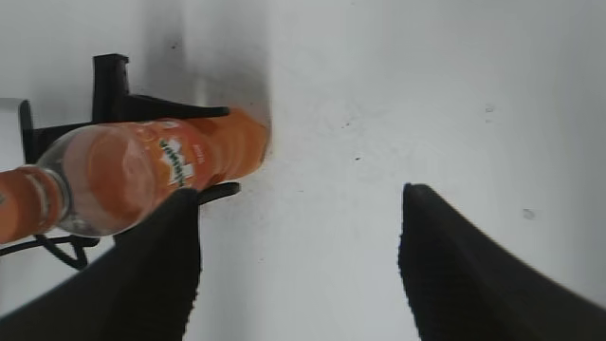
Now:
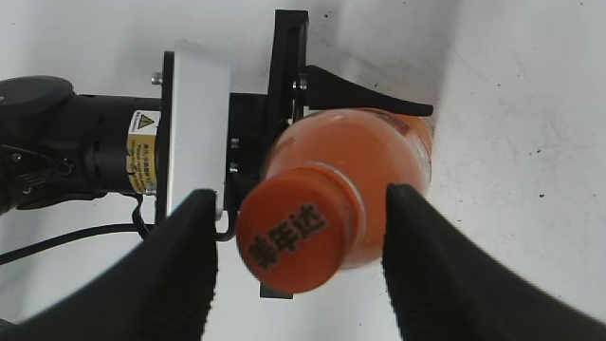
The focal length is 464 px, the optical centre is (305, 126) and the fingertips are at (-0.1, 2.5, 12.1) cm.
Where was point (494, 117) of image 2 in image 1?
[311, 103]
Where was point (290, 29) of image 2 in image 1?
[108, 70]
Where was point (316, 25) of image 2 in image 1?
[166, 56]
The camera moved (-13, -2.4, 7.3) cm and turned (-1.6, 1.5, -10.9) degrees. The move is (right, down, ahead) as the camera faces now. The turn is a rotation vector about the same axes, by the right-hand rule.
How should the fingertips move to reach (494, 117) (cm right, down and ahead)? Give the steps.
Match in image 1: (311, 103)
Lens distortion: small
With the camera's turn undone = (311, 103) rotated by (1.6, -1.5, 10.9) degrees = (304, 90)
Shift in x = 304 - 494 = -190 px
Pixels from centre = 304 - 305 = -1 px
Depth = (focal length * move right - pixels from centre * move ahead) / shift = (464 * (-13) - (-1) * 7.3) / (-190) = (-6032 - (-7.3)) / (-190) = -6024.7 / (-190) = 31.7 cm
Right of the camera = (x - centre x) * depth / focal length = (494 - 305) * 31.7 / 464 = 12.9 cm
Down from the camera = (y - centre y) * depth / focal length = (117 - 126) * 31.7 / 464 = -0.6 cm
Offset = (right, down, depth) - fingertips = (12.9, -0.6, 31.7) - (-0.1, 2.5, 12.1) = (13.0, -3.1, 19.6) cm
Between the fingers? no
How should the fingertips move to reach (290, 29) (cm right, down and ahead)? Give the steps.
Match in image 1: (108, 70)
Lens distortion: small
With the camera's turn undone = (108, 70) rotated by (1.6, -1.5, 10.9) degrees = (108, 18)
Shift in x = 108 - 290 = -182 px
Pixels from centre = 108 - 305 = -197 px
Depth = (focal length * move right - pixels from centre * move ahead) / shift = (464 * (-13) - (-197) * 7.3) / (-182) = (-6032 - (-1438.1)) / (-182) = -4593.9 / (-182) = 25.2 cm
Right of the camera = (x - centre x) * depth / focal length = (290 - 305) * 25.2 / 464 = -0.8 cm
Down from the camera = (y - centre y) * depth / focal length = (29 - 126) * 25.2 / 464 = -5.3 cm
Offset = (right, down, depth) - fingertips = (-0.8, -5.3, 25.2) - (-0.1, 2.5, 12.1) = (-0.7, -7.8, 13.1) cm
Between the fingers? no
